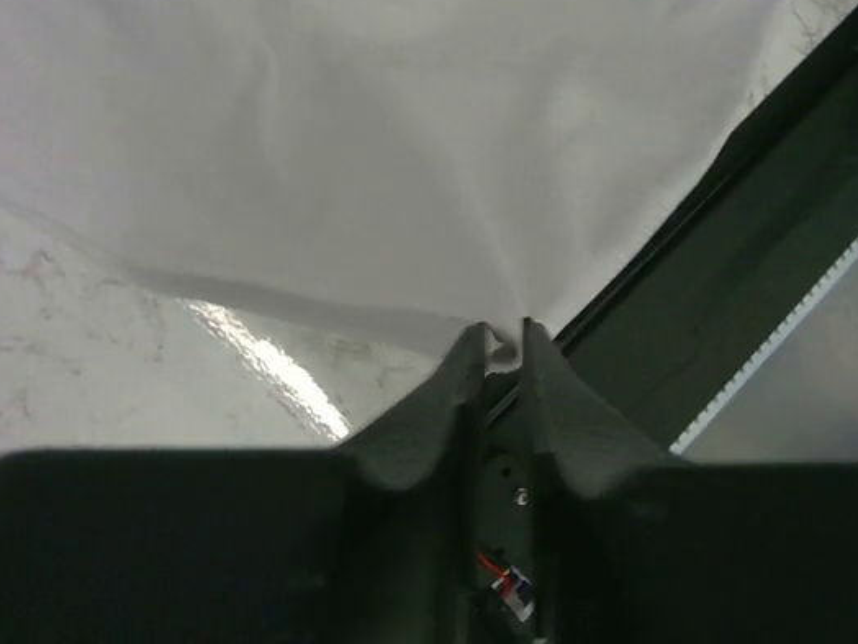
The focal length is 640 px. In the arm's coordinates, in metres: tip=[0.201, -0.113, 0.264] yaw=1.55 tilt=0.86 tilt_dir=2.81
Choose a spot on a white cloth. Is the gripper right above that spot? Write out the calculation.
White cloth: at (393, 99)
Spot straight below the gripper: (369, 255)
Offset right in the image: about 0.016 m
Offset up in the image: about 0.092 m
Image right, in the arm's axes = (cos(yaw), sin(yaw)) = (cos(1.55), sin(1.55)) = (0.021, 1.000)
Image up, in the arm's axes = (-sin(yaw), cos(yaw)) = (-1.000, 0.021)
Move = offset right * image right + offset up * image up = 0.016 * (0.021, 1.000) + 0.092 * (-1.000, 0.021) = (-0.092, 0.018) m
Target = tip + move = (0.201, -0.113) + (-0.092, 0.018) = (0.109, -0.095) m
Distance to move = sqrt((-0.092)^2 + 0.018^2) = 0.094 m
Lined up (within 0.02 m)? 0.094 >= 0.02, so no
